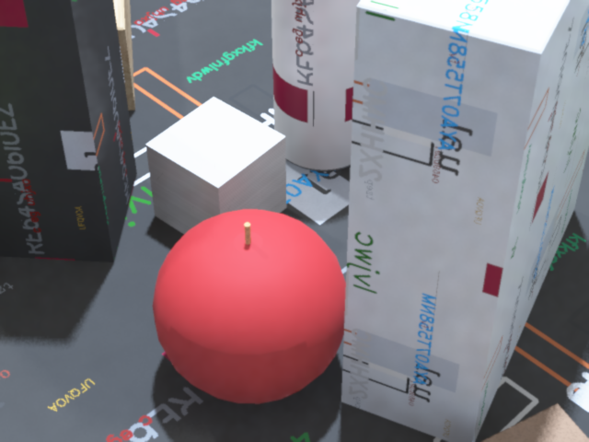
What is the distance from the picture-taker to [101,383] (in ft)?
1.705

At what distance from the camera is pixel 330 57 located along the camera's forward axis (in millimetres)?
563

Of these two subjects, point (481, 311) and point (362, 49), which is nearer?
point (362, 49)

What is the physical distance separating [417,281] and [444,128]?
0.076 m

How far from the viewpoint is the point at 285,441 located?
49.7 centimetres

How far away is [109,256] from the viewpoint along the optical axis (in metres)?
0.569

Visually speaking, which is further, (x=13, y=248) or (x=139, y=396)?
(x=13, y=248)

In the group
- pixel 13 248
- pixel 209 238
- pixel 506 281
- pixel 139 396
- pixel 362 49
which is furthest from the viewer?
pixel 13 248

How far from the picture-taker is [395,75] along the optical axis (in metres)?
0.378

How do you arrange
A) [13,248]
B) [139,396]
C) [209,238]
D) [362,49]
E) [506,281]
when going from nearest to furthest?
1. [362,49]
2. [506,281]
3. [209,238]
4. [139,396]
5. [13,248]

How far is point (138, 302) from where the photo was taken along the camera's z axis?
0.554 m

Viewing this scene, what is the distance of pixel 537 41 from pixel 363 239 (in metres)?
0.115

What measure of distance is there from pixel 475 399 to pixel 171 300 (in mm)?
130

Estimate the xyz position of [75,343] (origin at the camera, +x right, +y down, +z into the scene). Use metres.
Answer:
(-0.102, 0.057, 0.536)

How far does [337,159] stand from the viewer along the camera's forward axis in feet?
2.003

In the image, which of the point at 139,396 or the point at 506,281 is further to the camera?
the point at 139,396

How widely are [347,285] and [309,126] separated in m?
0.157

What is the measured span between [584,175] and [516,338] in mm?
131

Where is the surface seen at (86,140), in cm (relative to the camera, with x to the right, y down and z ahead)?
(-9.3, -3.6, 51.7)

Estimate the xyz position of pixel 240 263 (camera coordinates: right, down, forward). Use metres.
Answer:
(-0.022, 0.017, 0.467)

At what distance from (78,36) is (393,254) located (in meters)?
0.162

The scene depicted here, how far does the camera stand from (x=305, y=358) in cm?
47.2

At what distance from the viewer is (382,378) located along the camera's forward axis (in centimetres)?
48.7
